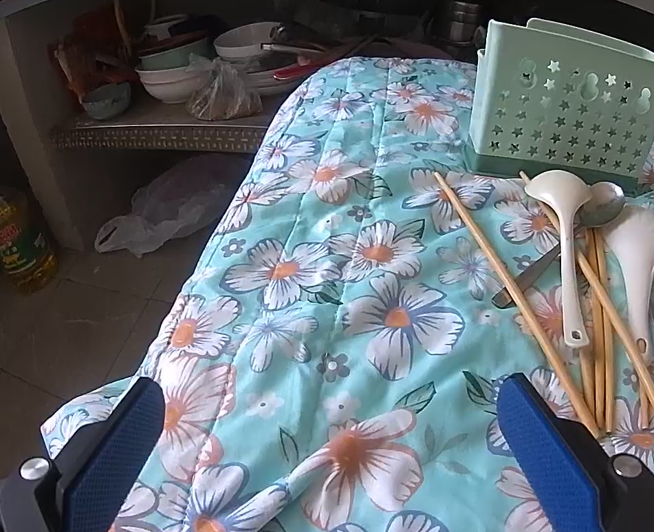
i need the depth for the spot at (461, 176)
344 millimeters

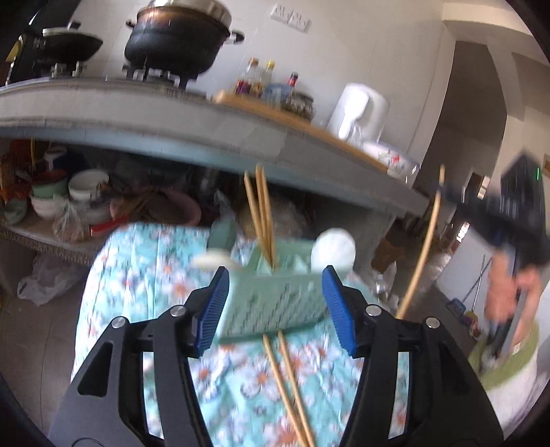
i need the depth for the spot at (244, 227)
620 millimeters

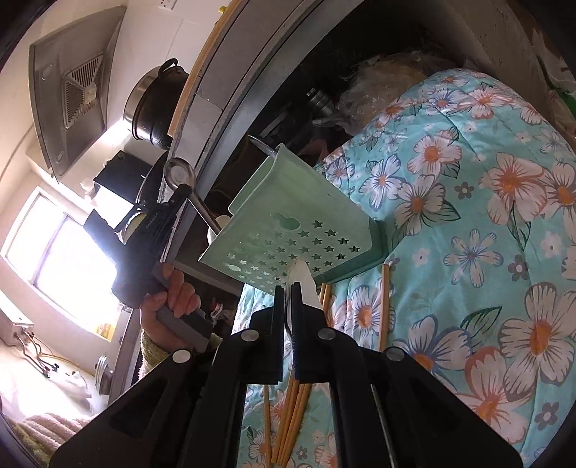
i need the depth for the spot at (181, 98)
289 millimeters

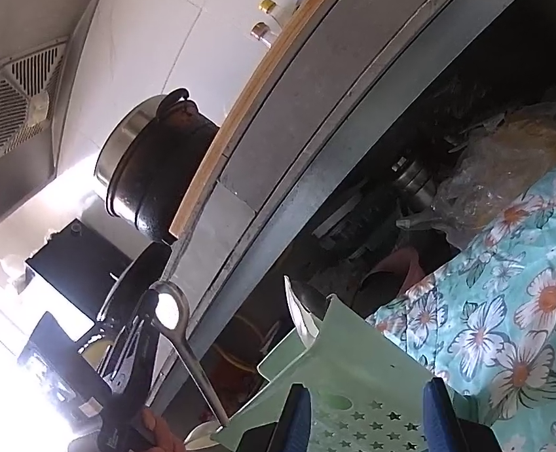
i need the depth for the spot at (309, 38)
318 millimeters

